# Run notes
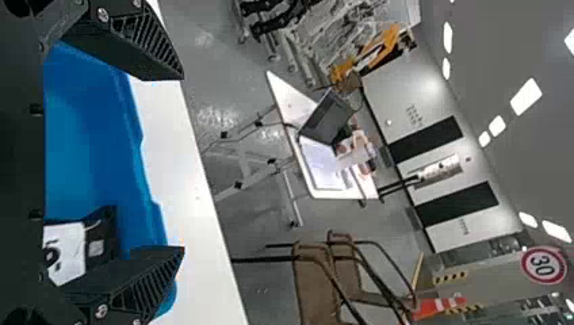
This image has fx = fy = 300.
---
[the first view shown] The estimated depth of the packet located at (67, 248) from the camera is 0.27 m.
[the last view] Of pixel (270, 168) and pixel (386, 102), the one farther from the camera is pixel (386, 102).
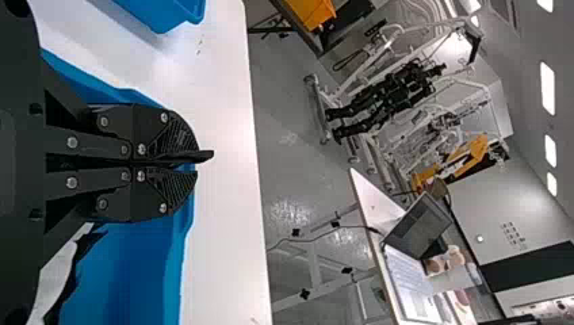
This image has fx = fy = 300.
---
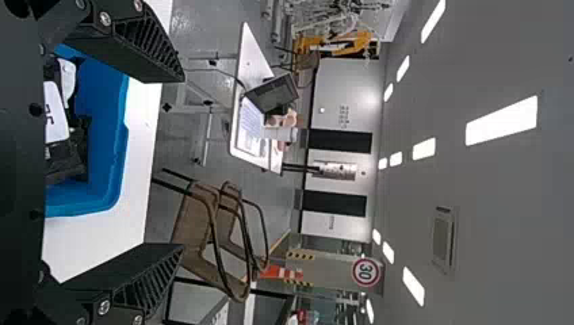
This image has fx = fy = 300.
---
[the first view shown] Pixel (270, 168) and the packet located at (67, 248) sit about 1.06 m from each other.
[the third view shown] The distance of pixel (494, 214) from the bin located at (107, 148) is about 3.38 m.
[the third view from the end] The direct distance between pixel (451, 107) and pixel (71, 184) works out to 8.96 m.
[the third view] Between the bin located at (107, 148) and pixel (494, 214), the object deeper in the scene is pixel (494, 214).
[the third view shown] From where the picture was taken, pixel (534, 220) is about 2.32 m away.
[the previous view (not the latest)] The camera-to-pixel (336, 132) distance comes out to 3.51 m.
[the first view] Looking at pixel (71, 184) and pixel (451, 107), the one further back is pixel (451, 107).
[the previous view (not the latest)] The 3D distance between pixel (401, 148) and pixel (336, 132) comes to 2.21 m.
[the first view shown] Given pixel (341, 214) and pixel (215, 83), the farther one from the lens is pixel (341, 214).
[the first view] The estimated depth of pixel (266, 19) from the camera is 3.82 m.
